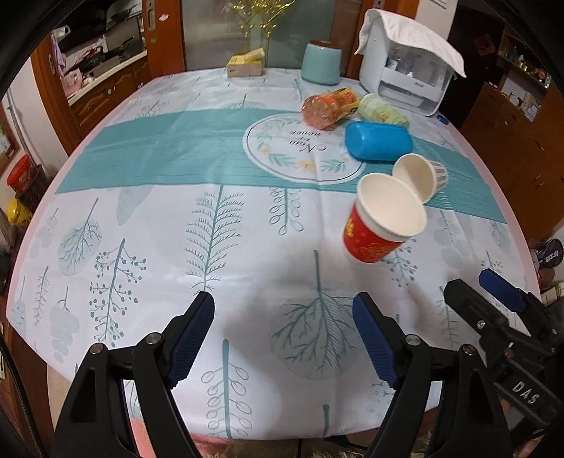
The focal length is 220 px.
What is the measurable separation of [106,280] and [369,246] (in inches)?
10.95

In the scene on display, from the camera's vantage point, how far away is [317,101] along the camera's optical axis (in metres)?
0.307

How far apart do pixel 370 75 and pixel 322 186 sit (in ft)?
1.591

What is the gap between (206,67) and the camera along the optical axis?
0.567 m

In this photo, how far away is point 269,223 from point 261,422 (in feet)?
0.656

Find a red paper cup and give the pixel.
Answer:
(382, 218)

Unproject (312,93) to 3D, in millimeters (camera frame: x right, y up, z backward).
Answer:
(80, 361, -446)

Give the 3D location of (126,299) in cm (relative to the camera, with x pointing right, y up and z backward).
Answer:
(-15.9, -6.2, -17.6)

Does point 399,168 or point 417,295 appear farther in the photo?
point 399,168

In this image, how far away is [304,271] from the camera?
8.28 inches

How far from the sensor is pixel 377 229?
161 millimetres

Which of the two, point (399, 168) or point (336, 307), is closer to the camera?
point (336, 307)

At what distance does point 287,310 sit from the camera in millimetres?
189

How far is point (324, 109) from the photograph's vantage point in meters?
0.309

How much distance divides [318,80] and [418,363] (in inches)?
25.73

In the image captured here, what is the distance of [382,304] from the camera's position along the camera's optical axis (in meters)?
0.197

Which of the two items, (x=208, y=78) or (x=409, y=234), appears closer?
(x=409, y=234)

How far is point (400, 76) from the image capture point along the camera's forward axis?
38.6 centimetres
